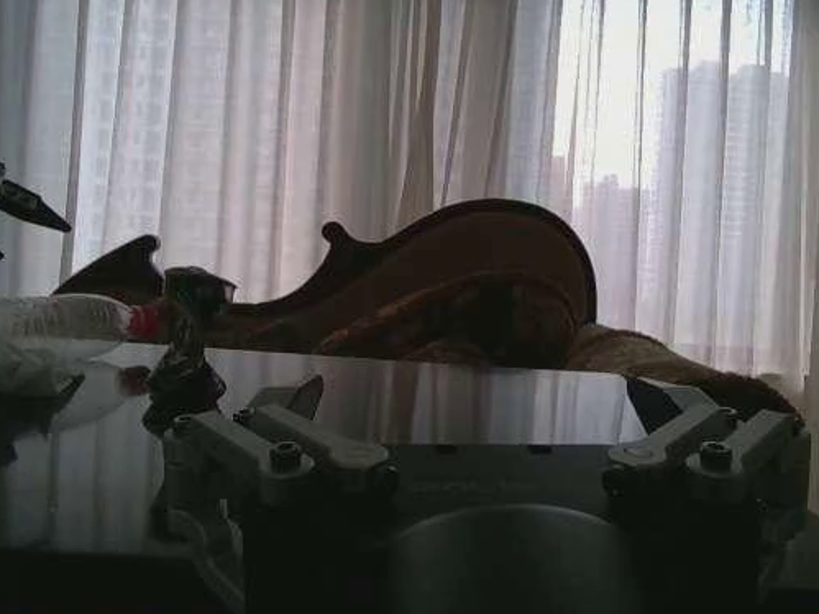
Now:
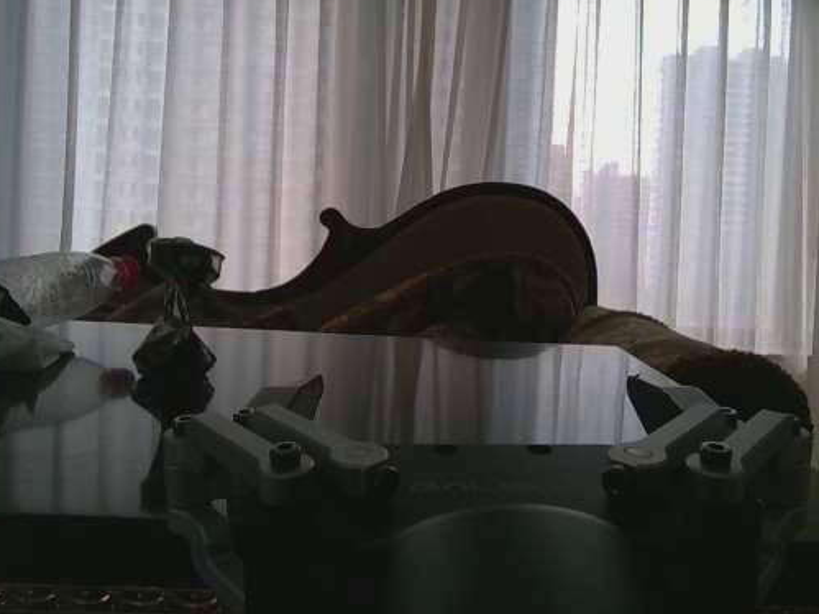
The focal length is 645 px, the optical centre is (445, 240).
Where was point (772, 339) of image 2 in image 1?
[769, 358]
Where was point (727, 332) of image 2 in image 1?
[725, 351]
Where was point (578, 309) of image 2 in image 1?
[577, 327]
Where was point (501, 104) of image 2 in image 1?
[503, 119]
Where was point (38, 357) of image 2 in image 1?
[52, 383]
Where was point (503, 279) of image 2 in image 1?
[503, 296]
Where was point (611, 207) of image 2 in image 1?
[611, 221]
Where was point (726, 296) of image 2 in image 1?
[724, 314]
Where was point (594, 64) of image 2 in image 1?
[597, 82]
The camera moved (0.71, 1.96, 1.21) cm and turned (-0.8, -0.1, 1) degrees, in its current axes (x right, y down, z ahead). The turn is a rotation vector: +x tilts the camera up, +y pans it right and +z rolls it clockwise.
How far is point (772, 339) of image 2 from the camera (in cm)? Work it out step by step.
Same point in image 1: (769, 358)
Lens distortion: small
With the camera's turn undone = (769, 358) rotated by (0.8, 0.1, -1) degrees = (772, 343)
Shift in y = 343 - 339 = 4 px, too small to triangulate
Depth: about 263.0 cm
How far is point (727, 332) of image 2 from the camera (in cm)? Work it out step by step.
Same point in image 1: (725, 351)
Lens distortion: small
With the camera's turn undone = (725, 351) rotated by (0.8, 0.1, -1) degrees = (728, 337)
Shift in y = 337 - 332 = 5 px, too small to triangulate
Depth: about 259.9 cm
